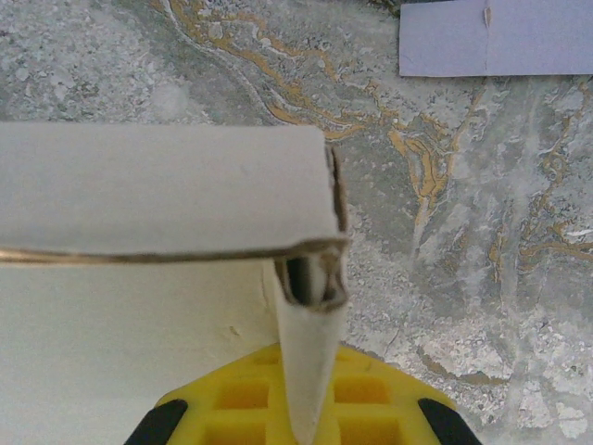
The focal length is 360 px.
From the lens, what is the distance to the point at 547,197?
13.7 centimetres

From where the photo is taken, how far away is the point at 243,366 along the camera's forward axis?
7.7 cm

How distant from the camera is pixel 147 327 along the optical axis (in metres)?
0.11

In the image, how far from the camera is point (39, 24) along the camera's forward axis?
118 millimetres

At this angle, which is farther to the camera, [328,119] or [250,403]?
[328,119]

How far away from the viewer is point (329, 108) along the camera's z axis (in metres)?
0.13

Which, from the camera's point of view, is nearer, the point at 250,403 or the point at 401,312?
the point at 250,403

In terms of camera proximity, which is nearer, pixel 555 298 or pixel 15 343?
pixel 15 343

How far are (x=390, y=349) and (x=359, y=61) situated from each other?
4.16 inches

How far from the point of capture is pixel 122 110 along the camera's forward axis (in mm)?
122

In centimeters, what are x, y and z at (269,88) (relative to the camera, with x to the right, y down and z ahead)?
(-1.0, -4.7, 12.5)

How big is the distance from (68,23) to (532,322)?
19.9 cm

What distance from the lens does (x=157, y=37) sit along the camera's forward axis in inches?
4.77

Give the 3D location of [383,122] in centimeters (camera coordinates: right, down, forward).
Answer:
(3.1, -3.6, 13.0)

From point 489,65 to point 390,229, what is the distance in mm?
67

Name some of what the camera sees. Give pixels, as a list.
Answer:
- box [157,185]

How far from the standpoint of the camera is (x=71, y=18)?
0.389ft
